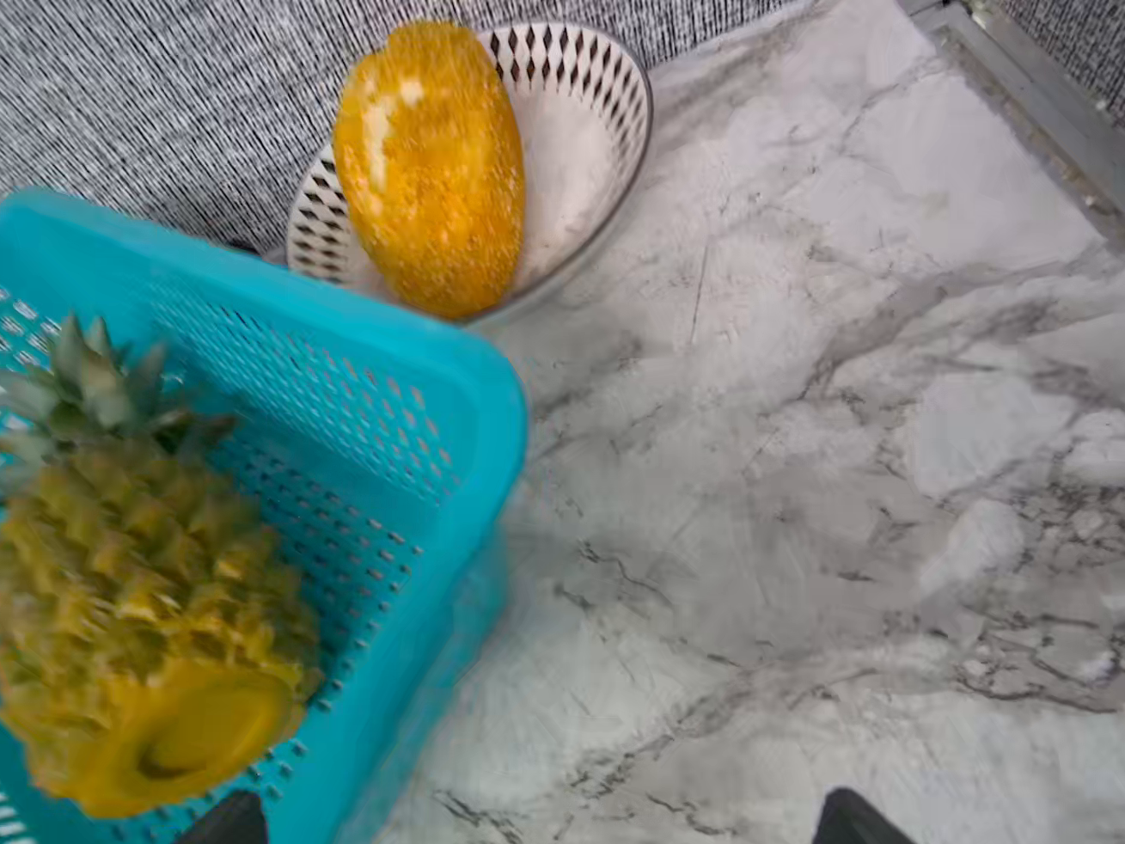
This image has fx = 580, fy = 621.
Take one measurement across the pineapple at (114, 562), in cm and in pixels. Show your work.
Real size ≈ 18.4 cm
Edges: (32, 370), (210, 788)
Apparent size = √((210 - 32)² + (788 - 370)²) = 454 px
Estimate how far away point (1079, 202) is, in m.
0.231
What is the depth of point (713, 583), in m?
0.216
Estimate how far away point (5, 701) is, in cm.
17.2
